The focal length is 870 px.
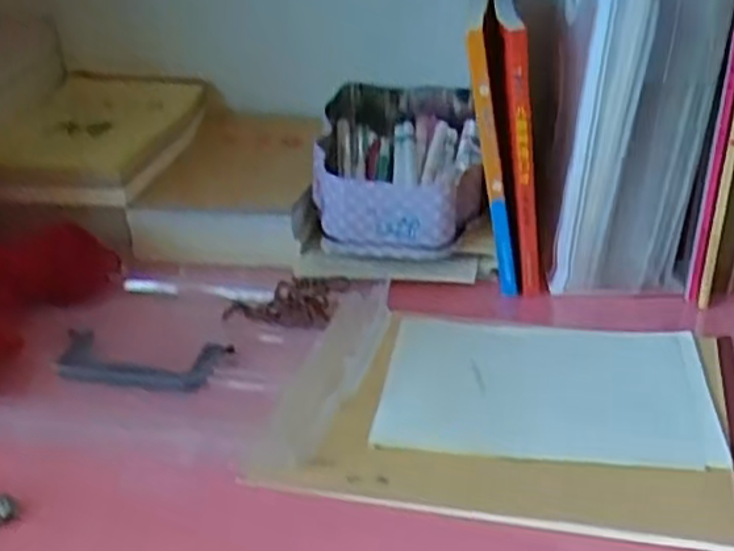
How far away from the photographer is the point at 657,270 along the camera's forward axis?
1.928 feet

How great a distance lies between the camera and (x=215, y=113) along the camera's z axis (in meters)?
0.872

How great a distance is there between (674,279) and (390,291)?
199mm

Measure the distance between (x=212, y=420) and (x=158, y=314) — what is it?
13.5 centimetres

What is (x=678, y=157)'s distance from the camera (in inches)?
21.27

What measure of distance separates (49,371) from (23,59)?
399 mm

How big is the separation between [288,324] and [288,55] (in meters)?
0.527

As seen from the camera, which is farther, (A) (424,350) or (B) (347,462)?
(A) (424,350)

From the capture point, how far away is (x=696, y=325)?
1.961ft

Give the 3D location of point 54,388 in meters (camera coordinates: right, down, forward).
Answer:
(-0.185, 0.067, 0.524)

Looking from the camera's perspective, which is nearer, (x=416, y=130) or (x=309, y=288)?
(x=309, y=288)

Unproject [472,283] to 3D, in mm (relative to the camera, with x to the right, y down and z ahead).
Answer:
(77, 6, 626)

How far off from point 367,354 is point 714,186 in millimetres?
250

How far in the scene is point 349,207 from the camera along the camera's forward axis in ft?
2.061

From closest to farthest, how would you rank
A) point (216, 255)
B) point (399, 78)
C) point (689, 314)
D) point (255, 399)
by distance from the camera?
point (255, 399) < point (689, 314) < point (216, 255) < point (399, 78)

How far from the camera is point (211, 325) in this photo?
57.4 centimetres

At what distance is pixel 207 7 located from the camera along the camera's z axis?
1000 mm

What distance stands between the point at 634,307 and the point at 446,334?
15.0 centimetres

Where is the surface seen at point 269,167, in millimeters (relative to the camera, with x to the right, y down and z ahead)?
(-85, -94, 766)

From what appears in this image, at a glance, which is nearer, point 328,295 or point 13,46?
point 328,295

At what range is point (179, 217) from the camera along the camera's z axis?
0.673m

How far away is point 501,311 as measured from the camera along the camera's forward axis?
2.030ft

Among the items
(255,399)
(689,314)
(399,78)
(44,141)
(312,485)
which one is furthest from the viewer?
(399,78)
